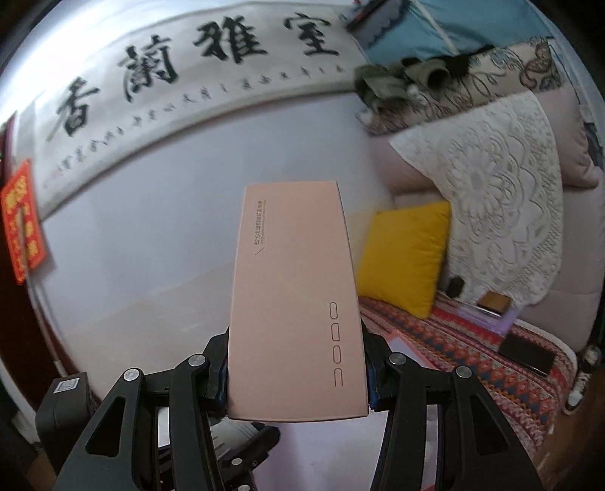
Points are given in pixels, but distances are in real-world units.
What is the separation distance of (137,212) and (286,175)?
24.93 inches

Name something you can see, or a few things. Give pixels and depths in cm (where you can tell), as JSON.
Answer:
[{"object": "long pink carton", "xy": [299, 302], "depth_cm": 9.2}, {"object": "red paper sign", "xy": [33, 244]}, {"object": "long white scroll", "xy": [188, 87], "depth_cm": 74.8}]

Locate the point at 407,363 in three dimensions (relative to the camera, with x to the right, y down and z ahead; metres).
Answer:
(0.038, 0.039, 0.072)

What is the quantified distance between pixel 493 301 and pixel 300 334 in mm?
793

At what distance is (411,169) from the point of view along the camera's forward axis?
2.724 feet

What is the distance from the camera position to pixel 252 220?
0.115 m

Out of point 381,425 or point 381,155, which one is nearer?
point 381,425

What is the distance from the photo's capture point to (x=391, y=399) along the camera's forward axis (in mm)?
65

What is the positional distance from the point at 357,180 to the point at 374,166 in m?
0.132

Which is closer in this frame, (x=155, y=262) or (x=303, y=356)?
(x=303, y=356)

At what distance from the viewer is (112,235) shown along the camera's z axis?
0.720 meters

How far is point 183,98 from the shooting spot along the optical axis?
75.0cm

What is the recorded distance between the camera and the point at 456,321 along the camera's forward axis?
0.598 meters

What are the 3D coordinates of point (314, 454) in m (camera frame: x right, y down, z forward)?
(0.026, 0.426, 0.365)

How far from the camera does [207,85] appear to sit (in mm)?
775

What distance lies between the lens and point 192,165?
2.645ft

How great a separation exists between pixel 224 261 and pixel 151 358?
566 mm

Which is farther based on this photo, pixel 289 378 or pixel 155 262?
pixel 155 262
